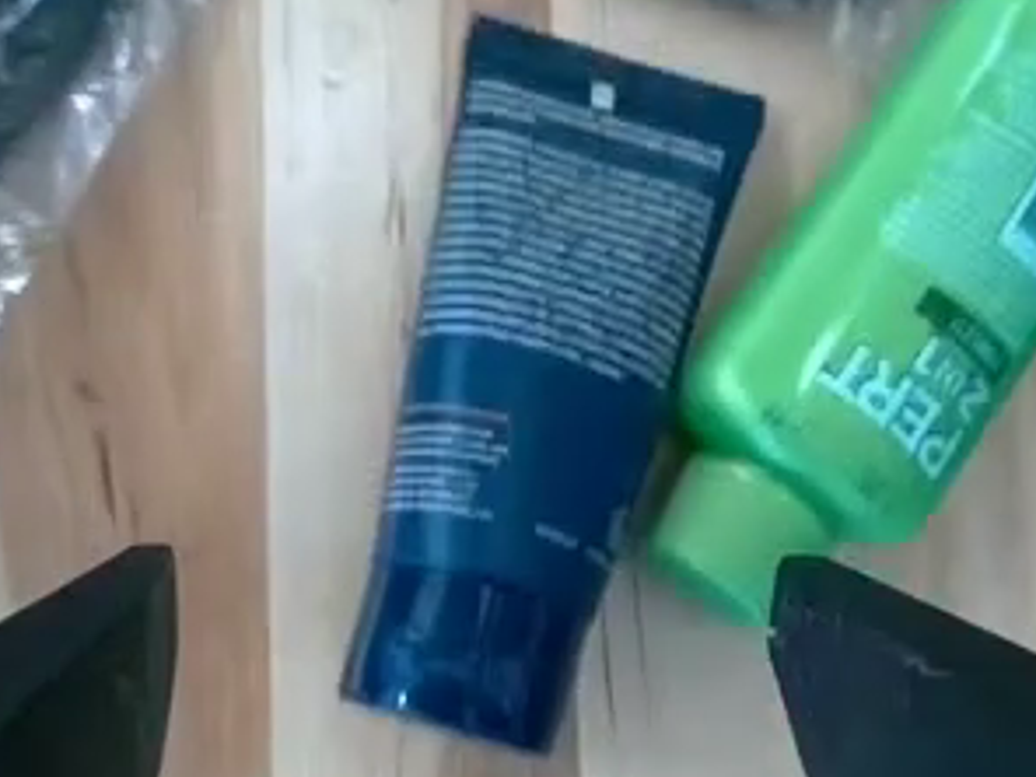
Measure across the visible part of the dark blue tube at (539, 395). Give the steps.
Physical size ≈ 3.5 cm
Opposite edges: (410, 356), (665, 433)
Apparent size = sqrt((665 - 410)^2 + (433 - 356)^2) = 266 px
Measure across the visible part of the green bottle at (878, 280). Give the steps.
Physical size ≈ 3.5 cm
Opposite edges: (794, 221), (1017, 379)
Apparent size = sqrt((1017 - 794)^2 + (379 - 221)^2) = 273 px
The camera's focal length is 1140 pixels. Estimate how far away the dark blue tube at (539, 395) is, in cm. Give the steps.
Distance = focal length * physical size / apparent size = 1140 * 3.5 / 266 = 15.0 cm
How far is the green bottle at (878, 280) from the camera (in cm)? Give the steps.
Distance = focal length * physical size / apparent size = 1140 * 3.5 / 273 = 14.6 cm
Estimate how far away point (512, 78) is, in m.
0.158
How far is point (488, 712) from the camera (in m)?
0.136
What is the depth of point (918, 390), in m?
0.143
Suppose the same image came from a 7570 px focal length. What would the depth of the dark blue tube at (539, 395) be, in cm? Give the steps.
Distance = focal length * physical size / apparent size = 7570 * 3.5 / 266 = 99.6 cm
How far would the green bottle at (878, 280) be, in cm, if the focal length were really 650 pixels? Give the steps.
Distance = focal length * physical size / apparent size = 650 * 3.5 / 273 = 8.3 cm
